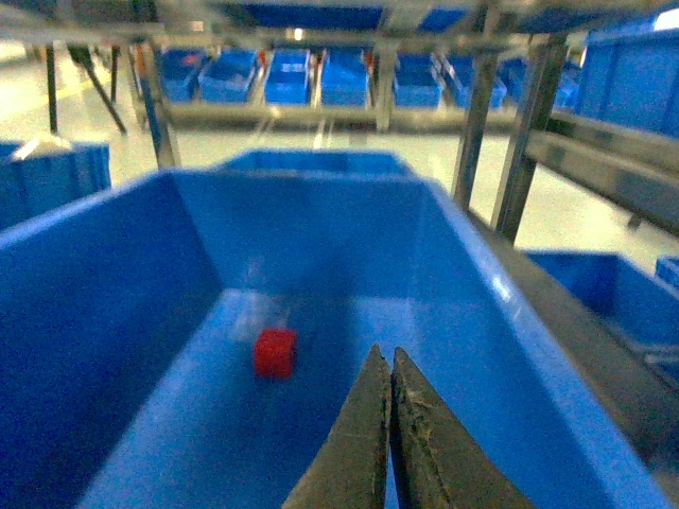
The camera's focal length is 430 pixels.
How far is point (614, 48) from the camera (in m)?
0.806
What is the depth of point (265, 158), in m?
0.951
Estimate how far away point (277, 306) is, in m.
0.567
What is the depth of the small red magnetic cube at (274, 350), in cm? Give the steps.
Physical span ≈ 5.1 cm
Edges: (272, 378), (276, 328)
Apparent span = √((276 − 272)² + (378 − 328)²) = 50 px
Distance = focal length × physical span / apparent span = 430 × 5.1 / 50 = 43.9 cm
